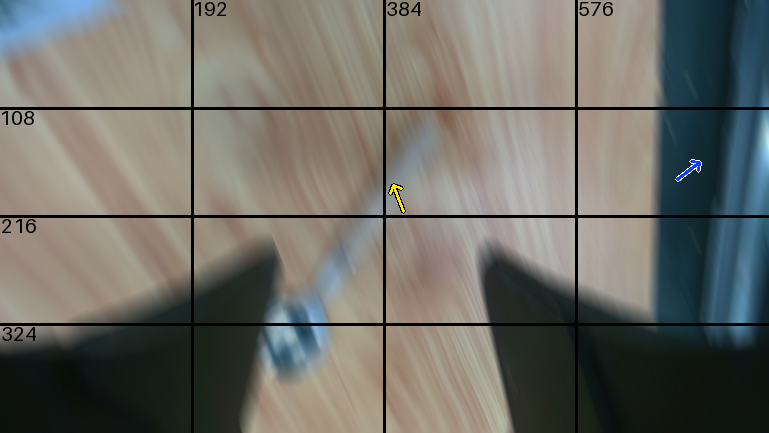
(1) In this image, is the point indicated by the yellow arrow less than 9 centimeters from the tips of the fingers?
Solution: Yes.
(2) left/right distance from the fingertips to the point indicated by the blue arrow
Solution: Right 14.3 centimeters.
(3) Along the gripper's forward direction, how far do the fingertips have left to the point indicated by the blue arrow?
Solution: ~4.5 centimeters.
